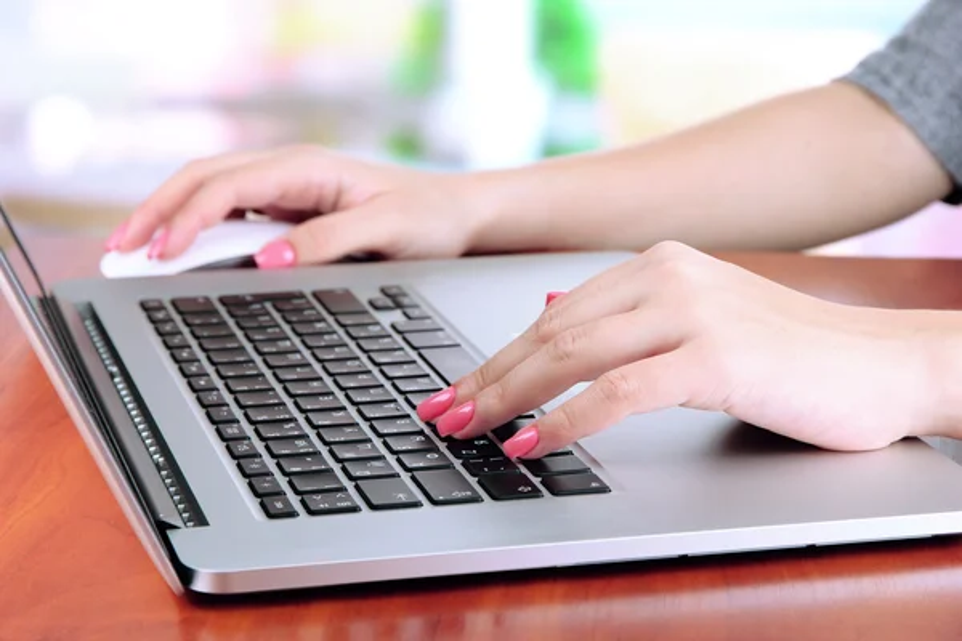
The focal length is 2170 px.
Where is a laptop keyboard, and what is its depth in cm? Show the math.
Position in the image: (343, 404)
Edges: (141, 305), (610, 491)
Size in pixels = √((610 - 141)² + (491 - 305)²) = 505 px
Real size ≈ 18.4 cm
Depth = focal length × real size / size in pixels = 2170 × 18.4 / 505 = 79.1 cm
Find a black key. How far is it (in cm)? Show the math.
Position in the image: (446, 487)
Edges: (414, 478), (480, 497)
Size in pixels = √((480 - 414)² + (497 - 478)²) = 69 px
Real size ≈ 2.3 cm
Depth = focal length × real size / size in pixels = 2170 × 2.3 / 69 = 72.3 cm
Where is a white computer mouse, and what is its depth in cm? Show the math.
Position in the image: (201, 252)
Edges: (101, 273), (292, 226)
Size in pixels = √((292 - 101)² + (273 - 226)²) = 197 px
Real size ≈ 9.1 cm
Depth = focal length × real size / size in pixels = 2170 × 9.1 / 197 = 100.2 cm
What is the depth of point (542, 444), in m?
0.734
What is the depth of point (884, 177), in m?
1.105
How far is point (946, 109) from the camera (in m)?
1.098
